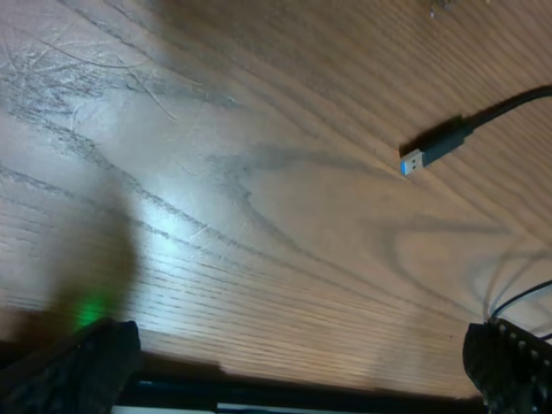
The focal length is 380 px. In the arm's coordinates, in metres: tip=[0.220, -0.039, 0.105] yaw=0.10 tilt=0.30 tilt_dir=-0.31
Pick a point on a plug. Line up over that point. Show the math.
Plug: at (436, 151)
Going straight down, the gripper lands at: (240, 153)
Gap right in the picture ≈ 0.112 m
Gap up in the picture ≈ -0.008 m
Picture right, in the arm's axes = (cos(yaw), sin(yaw)) = (cos(0.10), sin(0.10)) = (0.995, 0.100)
Picture up, in the arm's axes = (-sin(yaw), cos(yaw)) = (-0.100, 0.995)
Move = gap right × picture right + gap up × picture up = 0.112 × (0.995, 0.100) + (-0.008) × (-0.100, 0.995) = (0.112, 0.003) m
Target = tip + move = (0.220, -0.039) + (0.112, 0.003) = (0.332, -0.036) m
Length of the move = √(0.112² + 0.003²) = 0.112 m
Lined up before moving (within 0.02 m)? 0.112 ≥ 0.02, so no
